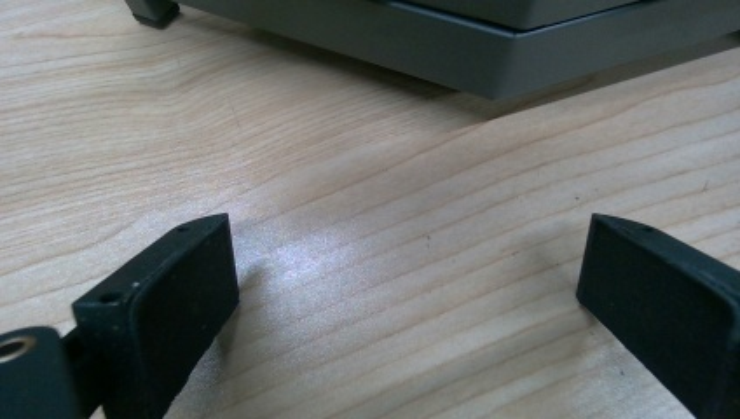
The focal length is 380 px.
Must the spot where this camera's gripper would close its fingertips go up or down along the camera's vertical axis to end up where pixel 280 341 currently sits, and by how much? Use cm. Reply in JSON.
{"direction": "down", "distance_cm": 2.5}

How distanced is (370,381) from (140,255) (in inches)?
2.25

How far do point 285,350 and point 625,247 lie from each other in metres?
0.08

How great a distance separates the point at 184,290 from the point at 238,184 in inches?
2.06

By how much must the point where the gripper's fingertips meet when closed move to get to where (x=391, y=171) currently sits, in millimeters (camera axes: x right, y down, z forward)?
(-3, -19, 3)

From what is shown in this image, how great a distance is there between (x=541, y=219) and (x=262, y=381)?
8.7cm

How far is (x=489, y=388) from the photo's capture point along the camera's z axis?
0.09 metres

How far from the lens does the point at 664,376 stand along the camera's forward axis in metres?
0.07

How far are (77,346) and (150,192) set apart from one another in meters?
0.07

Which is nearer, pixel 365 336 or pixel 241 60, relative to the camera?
pixel 365 336

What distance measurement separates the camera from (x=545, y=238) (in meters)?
0.11

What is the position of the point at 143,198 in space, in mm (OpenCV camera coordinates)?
(-67, -4, 112)

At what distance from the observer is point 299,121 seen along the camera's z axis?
0.411 ft

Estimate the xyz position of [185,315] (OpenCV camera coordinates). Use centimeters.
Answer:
(-3.3, 1.9, 6.8)

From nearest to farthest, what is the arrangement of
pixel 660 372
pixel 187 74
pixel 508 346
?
pixel 660 372 < pixel 508 346 < pixel 187 74

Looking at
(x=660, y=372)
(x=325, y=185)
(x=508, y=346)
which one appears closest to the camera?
(x=660, y=372)

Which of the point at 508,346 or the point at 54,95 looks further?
the point at 54,95

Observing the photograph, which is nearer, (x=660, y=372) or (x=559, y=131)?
(x=660, y=372)

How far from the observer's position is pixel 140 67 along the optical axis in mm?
136

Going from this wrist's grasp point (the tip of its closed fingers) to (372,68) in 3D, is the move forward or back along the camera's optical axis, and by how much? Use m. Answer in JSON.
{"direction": "forward", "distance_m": 0.022}

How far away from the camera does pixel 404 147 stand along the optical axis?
12.0 cm

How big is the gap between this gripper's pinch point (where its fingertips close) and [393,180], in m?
0.02

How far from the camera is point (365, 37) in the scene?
0.349 feet

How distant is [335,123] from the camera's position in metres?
0.12

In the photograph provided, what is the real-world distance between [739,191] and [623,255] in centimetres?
7.5

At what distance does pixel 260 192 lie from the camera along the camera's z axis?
0.11 meters

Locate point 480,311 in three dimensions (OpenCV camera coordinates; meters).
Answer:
(0.028, 0.026, 0.097)
